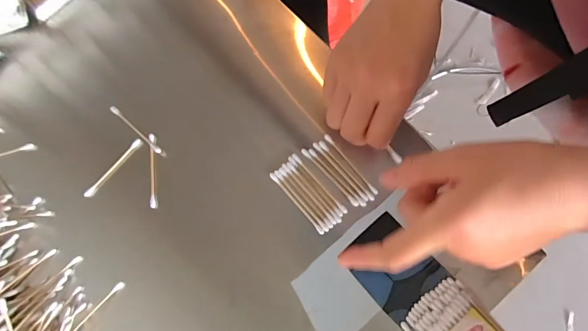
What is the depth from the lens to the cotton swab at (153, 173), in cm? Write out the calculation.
Opposite edges: (152, 133), (153, 209)
Physical span across the line of sight: about 7.2 cm
Apparent span = sqrt((153 - 152)^2 + (209 - 133)^2) = 76 px
Focal length: about 350 px
Distance from the camera = focal length * physical span / apparent span = 350 * 7.2 / 76 = 33.2 cm
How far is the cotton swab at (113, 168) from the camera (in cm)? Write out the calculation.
Opposite edges: (141, 140), (85, 197)
Physical span across the line of sight: about 7.8 cm
Apparent span = sqrt((141 - 85)^2 + (197 - 140)^2) = 80 px
Distance from the camera = focal length * physical span / apparent span = 350 * 7.8 / 80 = 34.1 cm
